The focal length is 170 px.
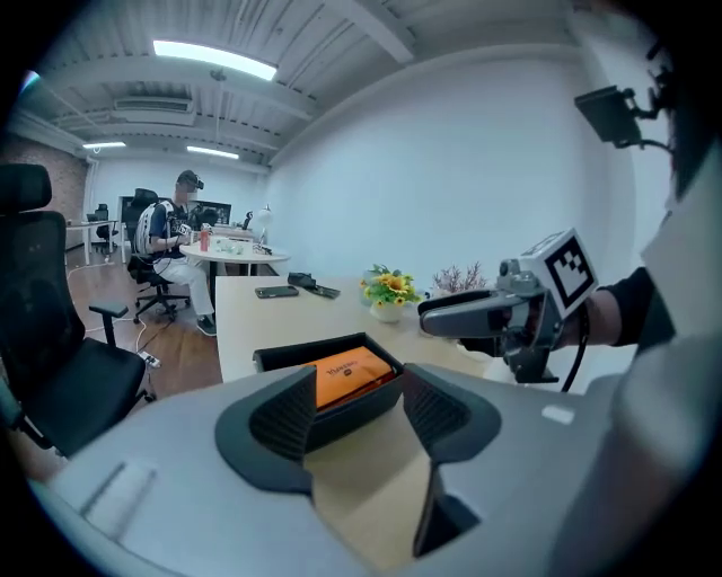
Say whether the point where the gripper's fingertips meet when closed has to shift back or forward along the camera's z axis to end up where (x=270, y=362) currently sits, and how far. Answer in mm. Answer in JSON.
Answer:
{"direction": "forward", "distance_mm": 113}

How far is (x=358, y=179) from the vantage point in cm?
155.6

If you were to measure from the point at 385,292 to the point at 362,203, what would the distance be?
1.248 metres

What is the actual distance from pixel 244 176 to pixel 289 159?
2.085 meters

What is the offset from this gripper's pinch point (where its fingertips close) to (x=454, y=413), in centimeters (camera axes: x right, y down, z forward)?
(3.0, -0.2, -5.6)

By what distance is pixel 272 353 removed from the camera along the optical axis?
224mm

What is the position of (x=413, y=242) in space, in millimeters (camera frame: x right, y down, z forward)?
(393, -314, 1208)

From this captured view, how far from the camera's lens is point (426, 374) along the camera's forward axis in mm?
77

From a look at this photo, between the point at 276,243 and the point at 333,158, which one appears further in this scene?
the point at 276,243

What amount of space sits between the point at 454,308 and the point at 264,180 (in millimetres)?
5664

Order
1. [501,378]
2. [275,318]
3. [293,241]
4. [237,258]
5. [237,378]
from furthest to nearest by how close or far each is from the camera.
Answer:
[293,241] > [237,258] > [275,318] > [501,378] > [237,378]

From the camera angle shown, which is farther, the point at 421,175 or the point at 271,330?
the point at 421,175

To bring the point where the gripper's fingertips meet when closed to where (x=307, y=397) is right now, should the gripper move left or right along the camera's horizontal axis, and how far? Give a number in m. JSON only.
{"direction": "left", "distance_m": 0.035}

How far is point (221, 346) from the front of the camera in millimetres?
302

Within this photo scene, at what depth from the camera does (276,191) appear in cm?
325.2

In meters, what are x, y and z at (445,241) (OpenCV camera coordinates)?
(0.564, -0.290, 1.046)

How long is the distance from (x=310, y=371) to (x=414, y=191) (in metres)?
1.388

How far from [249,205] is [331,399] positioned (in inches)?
221.16

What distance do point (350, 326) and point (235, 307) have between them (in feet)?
1.228

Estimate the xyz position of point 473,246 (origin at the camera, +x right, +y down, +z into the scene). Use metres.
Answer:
(0.696, -0.241, 0.924)

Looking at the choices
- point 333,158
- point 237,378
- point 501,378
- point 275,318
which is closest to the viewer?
point 237,378

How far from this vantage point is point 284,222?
9.375 ft

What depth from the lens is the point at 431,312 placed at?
15.8 cm

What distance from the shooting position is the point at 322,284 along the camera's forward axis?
0.874 m

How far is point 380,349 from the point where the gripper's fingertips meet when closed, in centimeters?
19.9

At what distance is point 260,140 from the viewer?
2690 millimetres

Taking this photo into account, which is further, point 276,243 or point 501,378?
point 276,243
